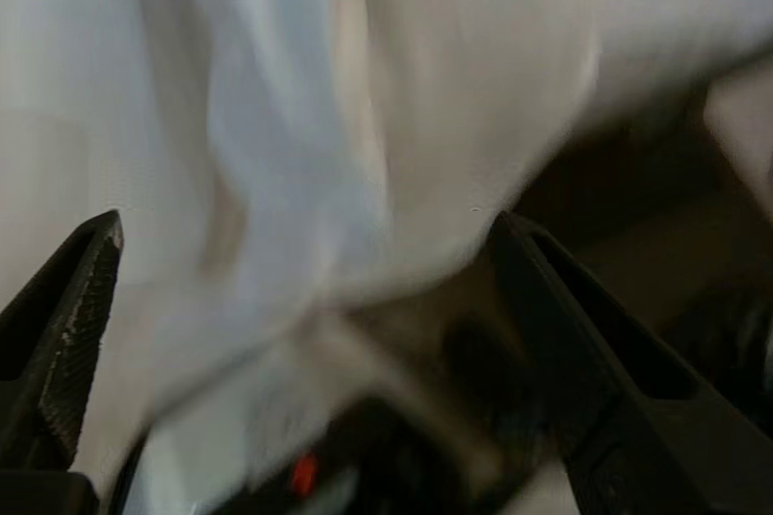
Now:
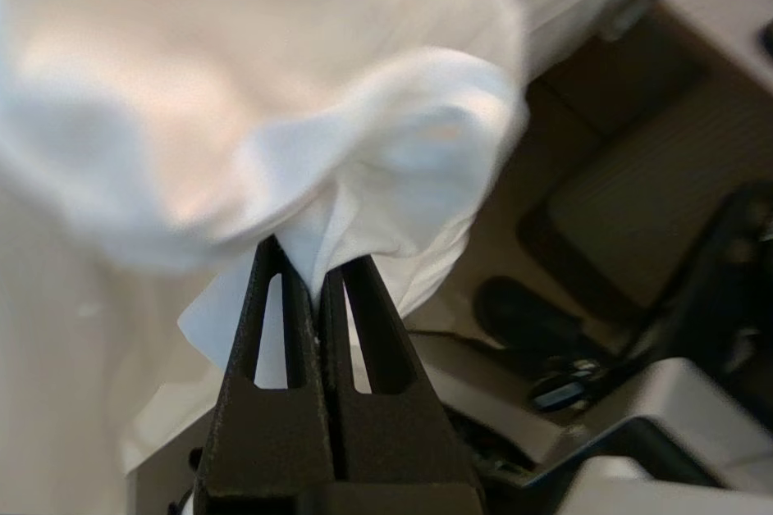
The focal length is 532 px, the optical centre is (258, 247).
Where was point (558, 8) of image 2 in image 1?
[613, 90]
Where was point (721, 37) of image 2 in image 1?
[741, 160]
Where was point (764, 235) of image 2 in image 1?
[733, 339]
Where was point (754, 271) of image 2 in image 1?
[717, 366]
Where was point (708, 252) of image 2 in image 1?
[683, 339]
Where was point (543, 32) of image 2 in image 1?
[594, 107]
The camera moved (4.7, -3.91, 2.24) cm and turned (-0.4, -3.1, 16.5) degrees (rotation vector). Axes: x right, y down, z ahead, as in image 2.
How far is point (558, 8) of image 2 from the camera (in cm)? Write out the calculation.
Match in image 1: (613, 90)
Lens distortion: small
With the camera's turn undone = (613, 90) rotated by (0.4, 3.1, -16.5) degrees = (594, -22)
Shift in x = 594 − 558 = 36 px
Pixels from centre = 594 − 258 = 336 px
Depth = (focal length × move right − pixels from centre × move ahead) ÷ shift = (532 × 4.7 − 336 × 2.24) ÷ 36 = (2500.4 − 752.64) ÷ 36 = 1747.76 ÷ 36 = 48.5 cm
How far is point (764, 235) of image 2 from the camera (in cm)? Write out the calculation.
Match in image 1: (733, 339)
Lens distortion: small
With the camera's turn undone = (733, 339) rotated by (0.4, 3.1, -16.5) degrees = (794, 190)
Shift in y = 190 − 235 = -45 px
Pixels from centre = 190 − 247 = -57 px
Depth = (focal length × move down − pixels from centre × move ahead) ÷ shift = (532 × (-3.91) − (-57) × 2.24) ÷ (-45) = (-2080.12 − (-127.68)) ÷ (-45) = -1952.44 ÷ (-45) = 43.4 cm
